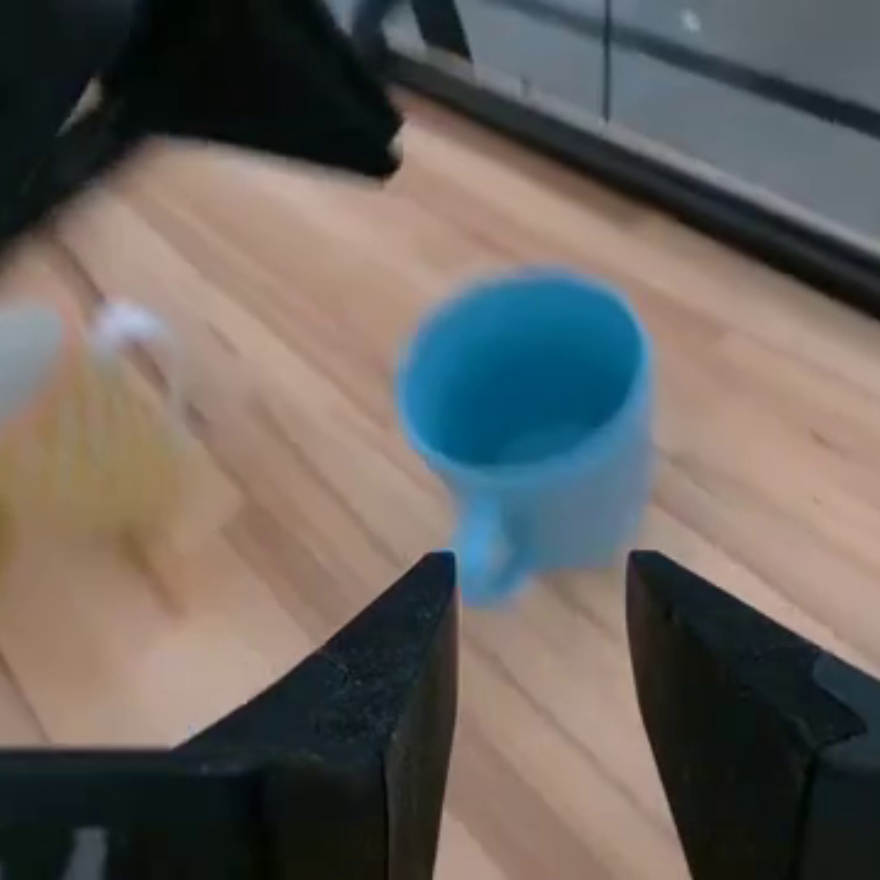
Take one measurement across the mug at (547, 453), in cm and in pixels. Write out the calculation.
Real size ≈ 12.0 cm
Opposite edges: (492, 279), (583, 565)
Size in the image = √((583 − 492)² + (565 − 279)²) = 300 px
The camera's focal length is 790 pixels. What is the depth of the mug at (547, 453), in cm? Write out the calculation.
Depth = focal length × real size / size in the image = 790 × 12.0 / 300 = 31.6 cm
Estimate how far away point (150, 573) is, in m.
0.382
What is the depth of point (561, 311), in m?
0.293
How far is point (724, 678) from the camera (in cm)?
7.4
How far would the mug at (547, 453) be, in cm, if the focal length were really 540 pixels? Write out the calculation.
Depth = focal length × real size / size in the image = 540 × 12.0 / 300 = 21.6 cm
